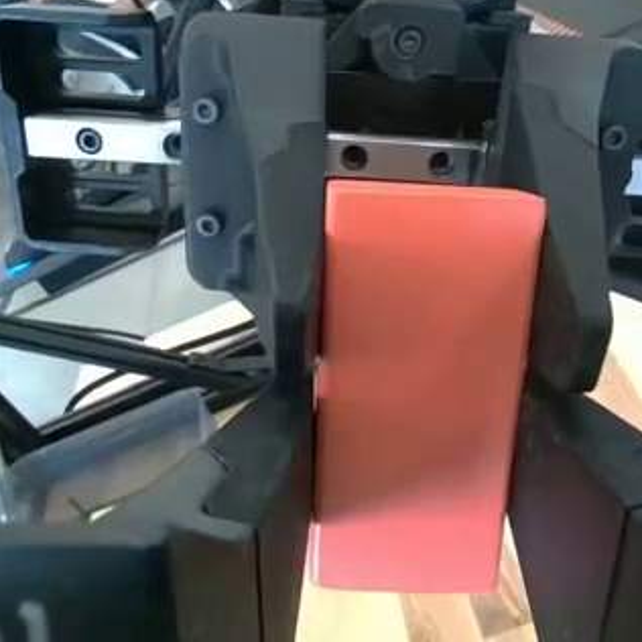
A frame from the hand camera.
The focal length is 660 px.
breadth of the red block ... 29 mm
